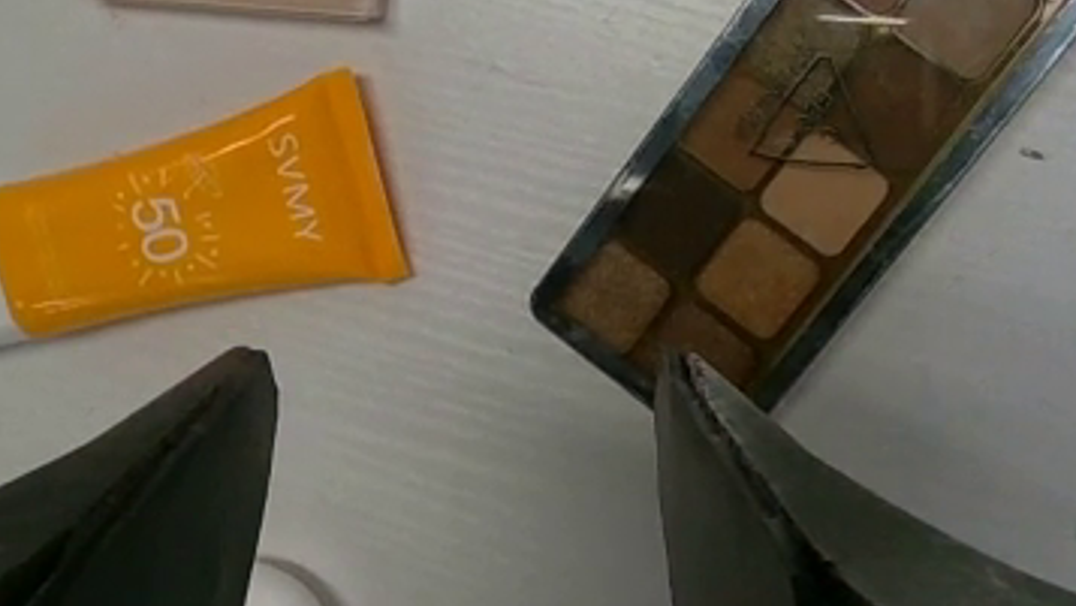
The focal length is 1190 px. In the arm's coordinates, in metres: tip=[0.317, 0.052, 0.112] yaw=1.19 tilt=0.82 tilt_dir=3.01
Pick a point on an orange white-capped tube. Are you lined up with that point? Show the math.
Orange white-capped tube: pixel (266, 200)
Spot straight below the gripper: (604, 285)
Error right in the image ≈ -0.070 m
Error up in the image ≈ 0.017 m
Image right, in the arm's axes = (cos(yaw), sin(yaw)) = (cos(1.19), sin(1.19)) = (0.372, 0.928)
Image up, in the arm's axes = (-sin(yaw), cos(yaw)) = (-0.928, 0.372)
Move = error right * image right + error up * image up = -0.070 * (0.372, 0.928) + 0.017 * (-0.928, 0.372) = (-0.042, -0.059) m
Goal = tip + move = (0.317, 0.052) + (-0.042, -0.059) = (0.275, -0.007) m
Length of the move = sqrt((-0.042)^2 + (-0.059)^2) = 0.072 m
Lined up (within 0.02 m)? 0.072 >= 0.02, so no
